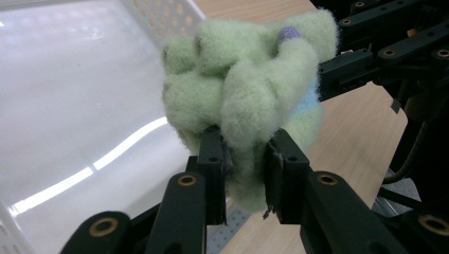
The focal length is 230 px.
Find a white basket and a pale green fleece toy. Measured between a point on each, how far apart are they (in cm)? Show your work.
White basket: pixel (94, 152), depth: about 20.4 cm
Pale green fleece toy: pixel (241, 77), depth: about 8.2 cm
Gap in the image plane: about 12.8 cm
Depth gap = 20.4 - 8.2 = 12.2 cm
Total distance = sqrt(gap in the image plane^2 + depth gap^2) = sqrt(12.8^2 + 12.2^2) = 17.7 cm
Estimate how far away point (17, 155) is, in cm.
17.8
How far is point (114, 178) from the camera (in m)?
0.20
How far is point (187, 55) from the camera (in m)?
0.10
